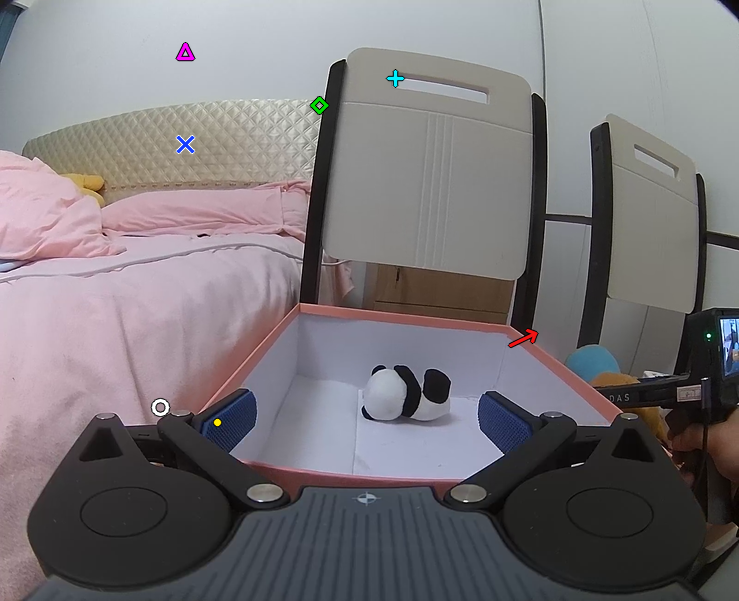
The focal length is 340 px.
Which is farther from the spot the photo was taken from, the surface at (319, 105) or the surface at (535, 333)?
surface at (535, 333)
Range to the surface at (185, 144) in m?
1.049
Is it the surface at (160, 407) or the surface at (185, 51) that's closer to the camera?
surface at (160, 407)
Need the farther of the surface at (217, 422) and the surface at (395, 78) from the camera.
surface at (395, 78)
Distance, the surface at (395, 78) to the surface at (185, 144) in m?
0.983
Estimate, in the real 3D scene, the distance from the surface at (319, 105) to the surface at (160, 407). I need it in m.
1.222
